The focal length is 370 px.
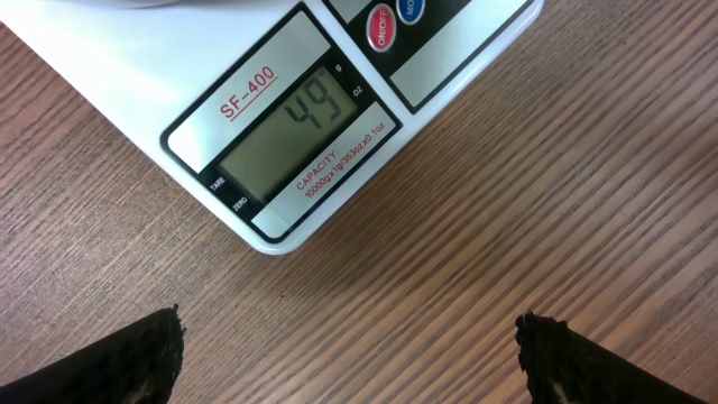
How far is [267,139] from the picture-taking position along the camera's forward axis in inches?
5.08

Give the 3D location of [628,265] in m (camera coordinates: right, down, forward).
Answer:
(0.137, 0.032, 0.184)

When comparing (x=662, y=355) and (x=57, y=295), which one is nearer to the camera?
(x=57, y=295)

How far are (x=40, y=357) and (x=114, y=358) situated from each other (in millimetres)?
120

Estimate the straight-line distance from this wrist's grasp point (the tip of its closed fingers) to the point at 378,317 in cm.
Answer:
7.6

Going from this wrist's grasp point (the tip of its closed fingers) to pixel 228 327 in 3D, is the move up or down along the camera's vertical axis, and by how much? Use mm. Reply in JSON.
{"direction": "down", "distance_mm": 21}

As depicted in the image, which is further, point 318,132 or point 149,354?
point 318,132

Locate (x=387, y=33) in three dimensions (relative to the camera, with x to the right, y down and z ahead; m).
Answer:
(0.009, -0.060, 0.129)

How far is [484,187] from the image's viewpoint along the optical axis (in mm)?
166

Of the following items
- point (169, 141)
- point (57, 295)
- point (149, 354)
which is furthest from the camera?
point (57, 295)

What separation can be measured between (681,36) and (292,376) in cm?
23.8

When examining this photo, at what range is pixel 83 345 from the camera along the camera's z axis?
5.94 inches

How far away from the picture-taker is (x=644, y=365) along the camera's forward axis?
0.196 meters

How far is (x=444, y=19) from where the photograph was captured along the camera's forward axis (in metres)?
0.132

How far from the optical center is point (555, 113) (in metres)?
0.164

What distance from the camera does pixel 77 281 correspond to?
0.481 ft

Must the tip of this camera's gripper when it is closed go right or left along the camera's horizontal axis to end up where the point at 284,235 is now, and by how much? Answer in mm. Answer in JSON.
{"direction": "left", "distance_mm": 28}

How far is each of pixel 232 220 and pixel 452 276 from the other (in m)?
0.101

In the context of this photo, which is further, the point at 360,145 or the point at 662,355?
the point at 662,355

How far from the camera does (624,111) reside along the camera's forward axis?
0.554ft

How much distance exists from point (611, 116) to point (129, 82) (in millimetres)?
199

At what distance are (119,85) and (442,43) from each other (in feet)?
0.366

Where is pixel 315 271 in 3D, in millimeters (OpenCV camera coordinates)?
(-20, 30, 161)

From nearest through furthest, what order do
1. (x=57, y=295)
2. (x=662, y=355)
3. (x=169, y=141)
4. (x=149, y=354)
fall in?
(x=149, y=354) < (x=169, y=141) < (x=57, y=295) < (x=662, y=355)

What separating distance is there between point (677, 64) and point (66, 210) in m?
0.273

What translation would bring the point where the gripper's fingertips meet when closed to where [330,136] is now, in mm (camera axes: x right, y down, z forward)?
(-10, -58, 38)

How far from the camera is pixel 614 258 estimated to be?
18.2 centimetres
